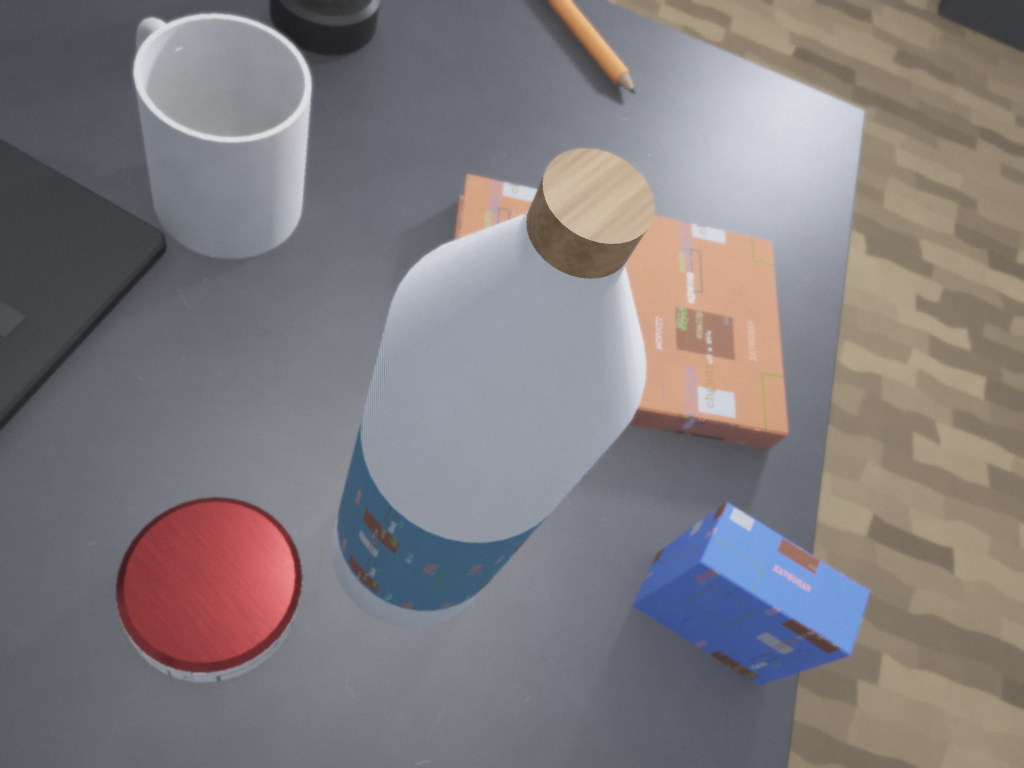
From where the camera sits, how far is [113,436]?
484mm

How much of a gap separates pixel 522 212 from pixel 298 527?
24.8 centimetres

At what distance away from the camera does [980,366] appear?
150.3 centimetres

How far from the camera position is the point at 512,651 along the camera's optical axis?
48.6cm

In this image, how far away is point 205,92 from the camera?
539 millimetres

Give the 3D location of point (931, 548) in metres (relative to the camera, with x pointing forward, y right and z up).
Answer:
(1.317, 0.610, -0.239)

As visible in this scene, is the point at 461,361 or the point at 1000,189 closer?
the point at 461,361

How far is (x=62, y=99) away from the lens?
0.571 metres

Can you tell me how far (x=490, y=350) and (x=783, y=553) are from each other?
255mm

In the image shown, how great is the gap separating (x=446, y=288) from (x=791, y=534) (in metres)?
0.372

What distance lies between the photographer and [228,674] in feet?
1.410

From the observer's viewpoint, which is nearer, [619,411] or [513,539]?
[619,411]

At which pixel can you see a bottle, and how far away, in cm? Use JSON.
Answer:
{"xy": [494, 393], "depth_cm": 26.3}

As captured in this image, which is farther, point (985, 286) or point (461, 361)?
point (985, 286)

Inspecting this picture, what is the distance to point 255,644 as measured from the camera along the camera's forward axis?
0.422m

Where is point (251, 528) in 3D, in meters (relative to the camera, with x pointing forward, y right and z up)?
(0.446, -0.128, -0.071)

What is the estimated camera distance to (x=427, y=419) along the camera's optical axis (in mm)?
276

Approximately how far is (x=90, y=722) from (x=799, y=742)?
0.952 meters

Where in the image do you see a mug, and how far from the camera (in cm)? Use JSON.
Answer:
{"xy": [223, 99], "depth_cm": 54.8}
